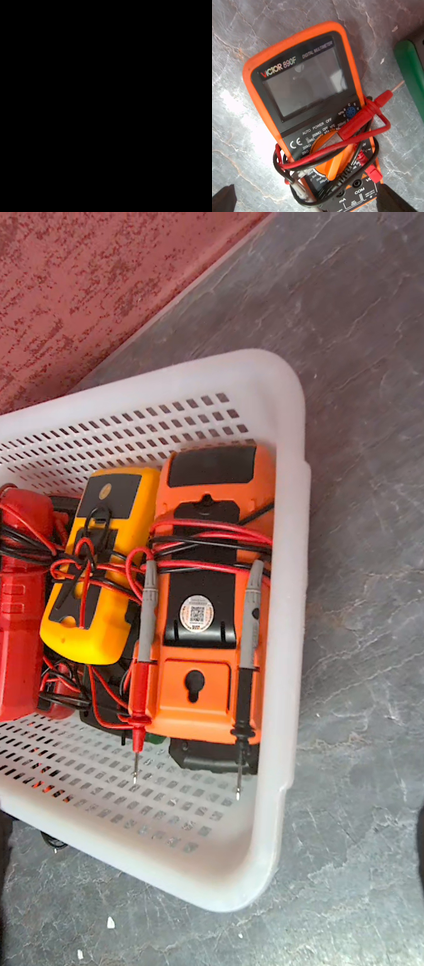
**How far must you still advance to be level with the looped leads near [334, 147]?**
About 3 centimeters along the axis.

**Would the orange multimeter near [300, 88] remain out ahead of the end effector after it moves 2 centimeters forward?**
yes

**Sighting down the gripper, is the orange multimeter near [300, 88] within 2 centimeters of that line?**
no

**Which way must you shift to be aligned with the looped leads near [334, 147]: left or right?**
That's right.

